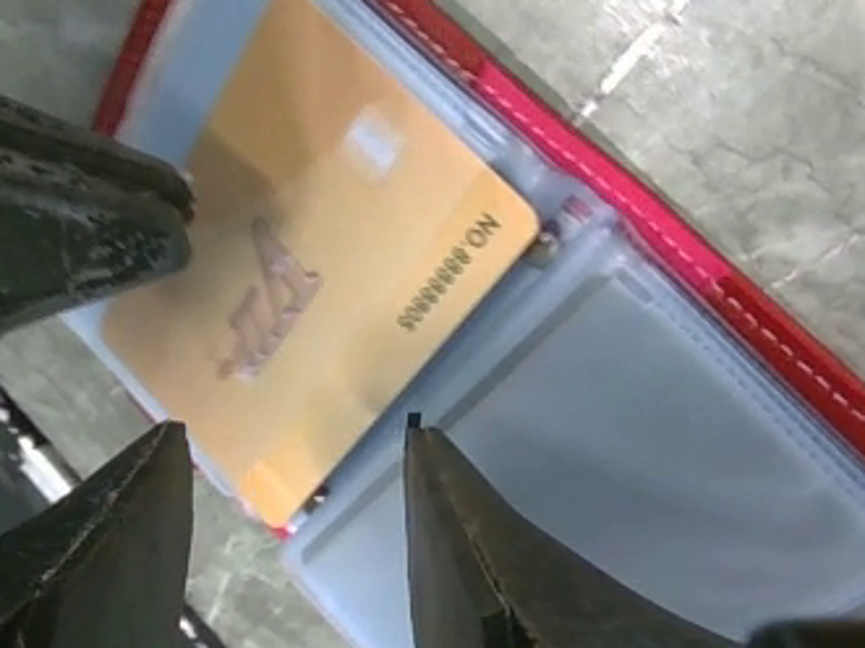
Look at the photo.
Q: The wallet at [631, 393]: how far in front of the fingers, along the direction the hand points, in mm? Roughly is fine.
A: 9mm
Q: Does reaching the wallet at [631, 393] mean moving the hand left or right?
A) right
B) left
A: A) right
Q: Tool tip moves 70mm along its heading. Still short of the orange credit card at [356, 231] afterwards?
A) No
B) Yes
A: A) No
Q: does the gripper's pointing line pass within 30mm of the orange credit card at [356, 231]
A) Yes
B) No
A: A) Yes
